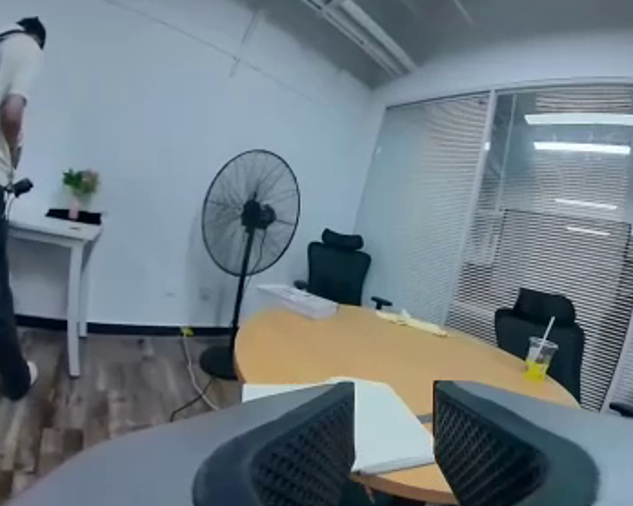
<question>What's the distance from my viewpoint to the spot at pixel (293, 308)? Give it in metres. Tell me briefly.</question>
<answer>The spot at pixel (293, 308) sits 0.946 m from the camera.</answer>
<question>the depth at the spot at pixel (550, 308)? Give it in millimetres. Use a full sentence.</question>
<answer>From where the picture was taken, the spot at pixel (550, 308) is about 1025 mm away.</answer>
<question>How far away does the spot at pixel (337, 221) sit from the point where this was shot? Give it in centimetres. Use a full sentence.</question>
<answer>Measured from the camera, the spot at pixel (337, 221) is 252.2 cm away.</answer>
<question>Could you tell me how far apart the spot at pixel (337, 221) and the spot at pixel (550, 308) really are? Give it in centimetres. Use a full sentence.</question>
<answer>The spot at pixel (337, 221) and the spot at pixel (550, 308) sit about 186.7 cm from each other.</answer>
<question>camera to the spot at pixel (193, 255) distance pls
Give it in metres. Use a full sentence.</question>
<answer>From the lens, the spot at pixel (193, 255) is about 2.042 m away.</answer>
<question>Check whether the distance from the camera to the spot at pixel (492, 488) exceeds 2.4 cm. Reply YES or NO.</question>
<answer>YES</answer>
